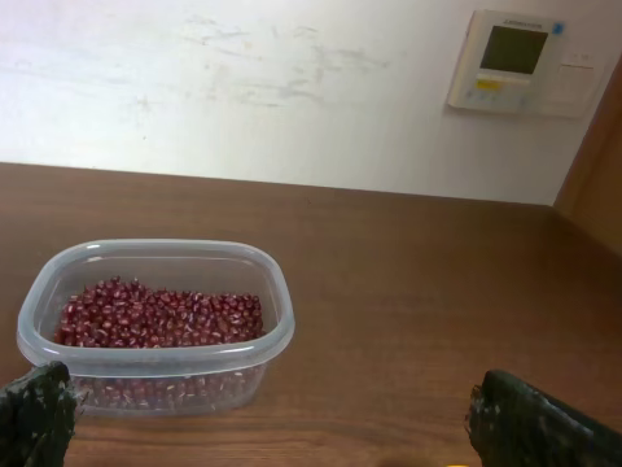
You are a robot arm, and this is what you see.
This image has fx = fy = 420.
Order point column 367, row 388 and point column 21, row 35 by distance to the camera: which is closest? Point column 367, row 388.
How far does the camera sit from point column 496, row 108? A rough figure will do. 623 millimetres.
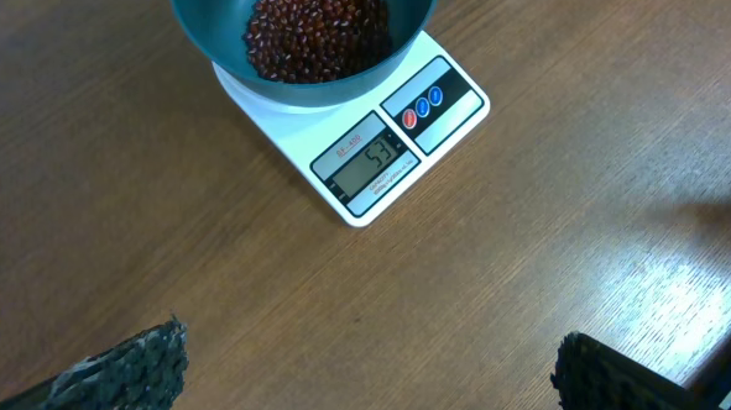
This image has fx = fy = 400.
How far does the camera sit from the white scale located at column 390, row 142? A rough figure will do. 314 millimetres.
